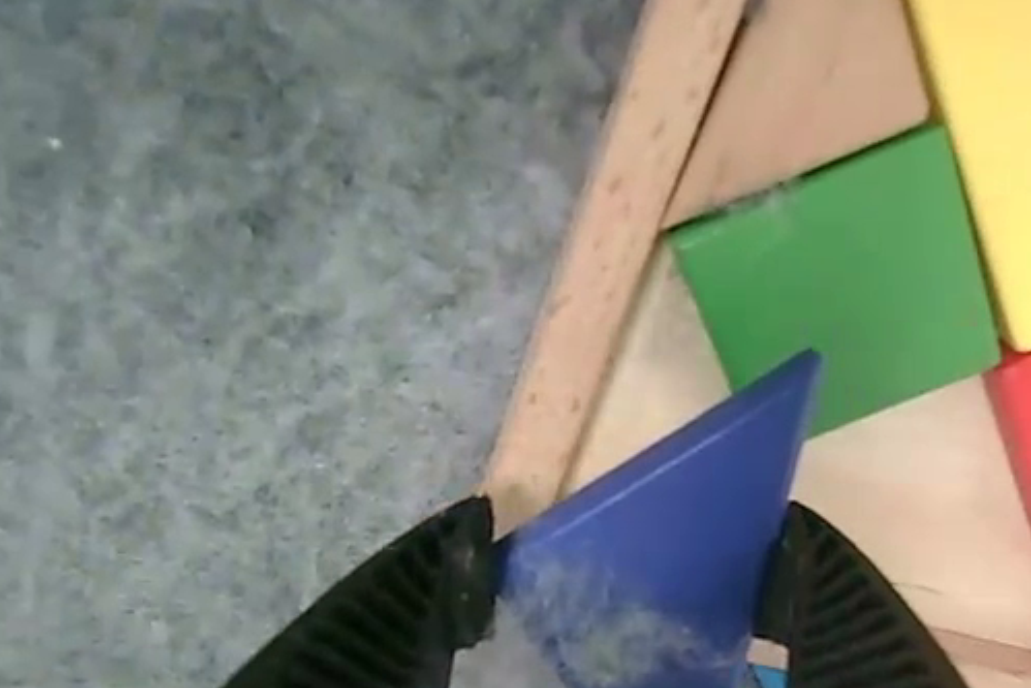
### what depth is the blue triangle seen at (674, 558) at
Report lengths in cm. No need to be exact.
12 cm

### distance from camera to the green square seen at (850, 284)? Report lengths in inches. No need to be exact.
5 in

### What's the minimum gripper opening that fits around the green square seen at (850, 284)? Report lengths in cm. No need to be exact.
4 cm

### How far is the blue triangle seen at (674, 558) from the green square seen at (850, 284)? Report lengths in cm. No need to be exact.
4 cm

